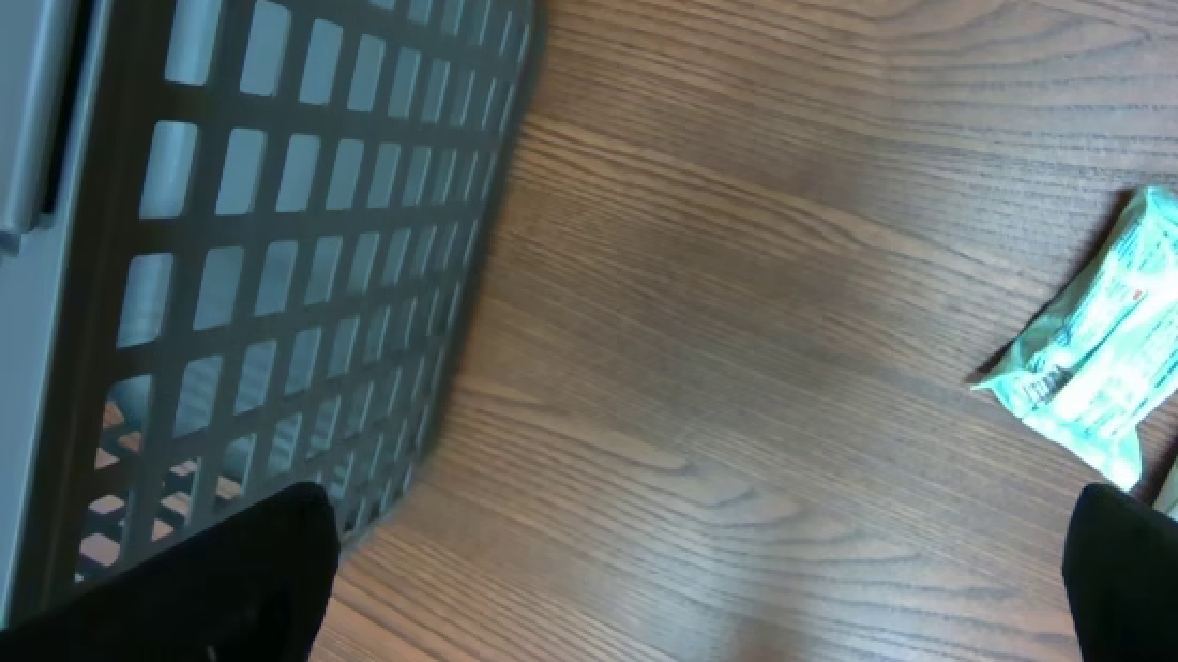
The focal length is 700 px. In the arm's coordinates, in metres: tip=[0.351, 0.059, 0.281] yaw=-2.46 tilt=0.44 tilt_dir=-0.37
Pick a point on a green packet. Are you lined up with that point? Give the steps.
Green packet: at (1172, 294)
Spot straight below the gripper: (807, 300)
Offset right in the image ≈ 0.165 m
Offset up in the image ≈ 0.011 m
Image right, in the arm's axes = (cos(yaw), sin(yaw)) = (cos(-2.46), sin(-2.46)) = (-0.777, -0.630)
Image up, in the arm's axes = (-sin(yaw), cos(yaw)) = (0.630, -0.777)
Move = offset right · image right + offset up · image up = 0.165 · (-0.777, -0.630) + 0.011 · (0.630, -0.777) = (-0.121, -0.112) m
New position = tip + move = (0.351, 0.059) + (-0.121, -0.112) = (0.230, -0.053) m
Distance to move = √((-0.121)² + (-0.112)²) = 0.165 m
Lined up (within 0.02 m)? 0.165 ≥ 0.02, so no
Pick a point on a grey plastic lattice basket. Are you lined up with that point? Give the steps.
Grey plastic lattice basket: at (296, 28)
Spot straight below the gripper: (807, 300)
Offset right in the image ≈ -0.135 m
Offset up in the image ≈ 0.097 m
Image right, in the arm's axes = (cos(yaw), sin(yaw)) = (cos(-2.46), sin(-2.46)) = (-0.777, -0.630)
Image up, in the arm's axes = (-sin(yaw), cos(yaw)) = (0.630, -0.777)
Move = offset right · image right + offset up · image up = -0.135 · (-0.777, -0.630) + 0.097 · (0.630, -0.777) = (0.166, 0.010) m
New position = tip + move = (0.351, 0.059) + (0.166, 0.010) = (0.517, 0.069) m
Distance to move = √(0.166² + 0.010²) = 0.166 m
Lined up (within 0.02 m)? 0.166 ≥ 0.02, so no
